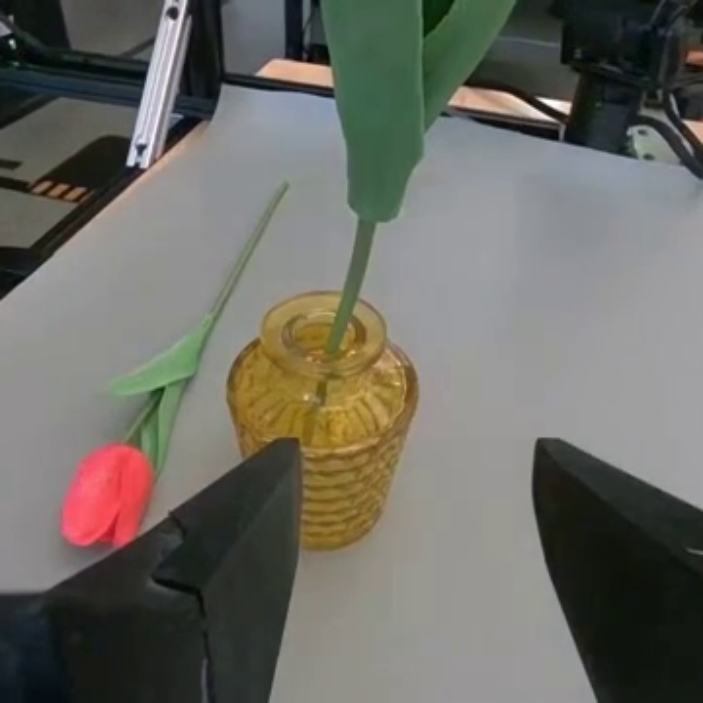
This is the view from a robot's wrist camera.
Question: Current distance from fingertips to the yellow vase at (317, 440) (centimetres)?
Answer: About 11.1 centimetres

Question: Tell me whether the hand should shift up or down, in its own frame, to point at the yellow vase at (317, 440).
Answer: Down

